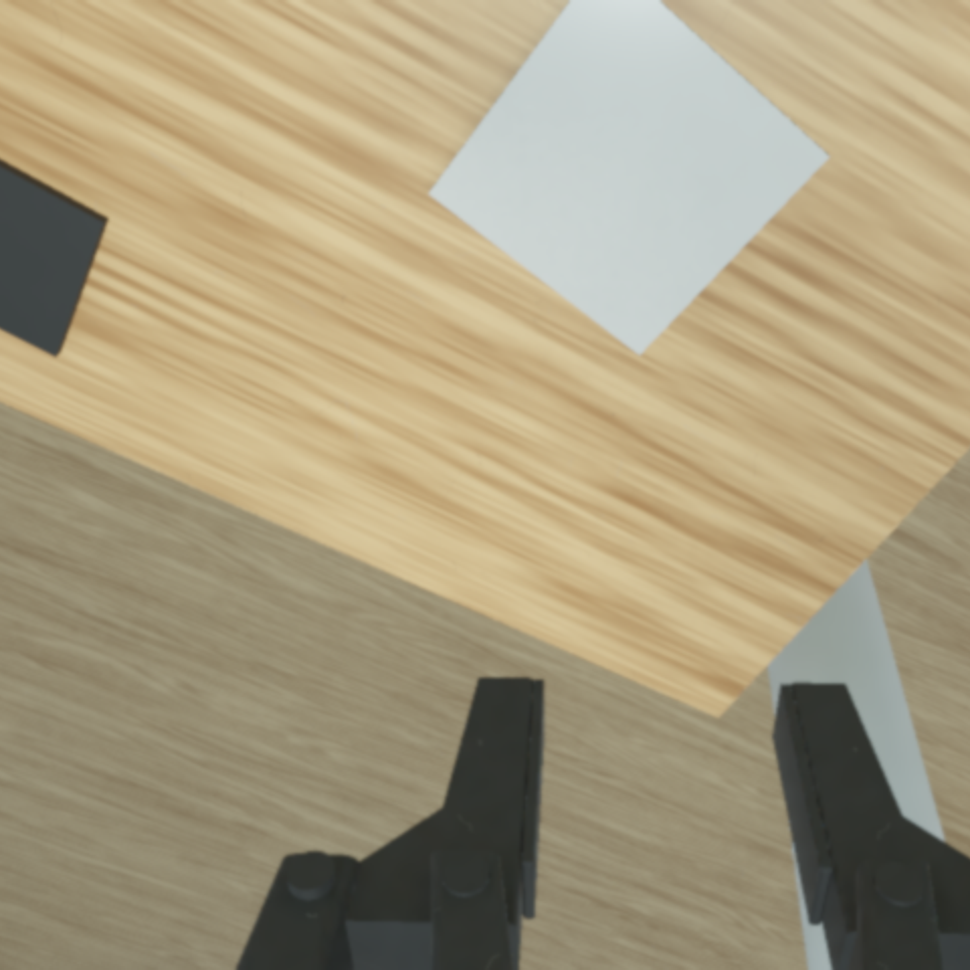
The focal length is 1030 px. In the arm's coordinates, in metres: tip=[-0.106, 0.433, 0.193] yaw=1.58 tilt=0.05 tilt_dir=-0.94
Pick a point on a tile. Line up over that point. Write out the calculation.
Tile: pixel (627, 164)
Going straight down, the gripper lands at: (653, 175)
Error right in the picture ≈ -0.008 m
Error up in the picture ≈ 0.003 m
Picture right, in the arm's axes = (cos(yaw), sin(yaw)) = (cos(1.58), sin(1.58)) = (-0.009, 1.000)
Picture up, in the arm's axes = (-sin(yaw), cos(yaw)) = (-1.000, -0.009)
Move = error right × picture right + error up × picture up = -0.008 × (-0.009, 1.000) + 0.003 × (-1.000, -0.009) = (-0.003, -0.008) m
Target = tip + move = (-0.106, 0.433) + (-0.003, -0.008) = (-0.109, 0.425) m
Length of the move = √((-0.003)² + (-0.008)²) = 0.009 m
Lined up already (within 0.02 m)? 0.009 < 0.02, so yes
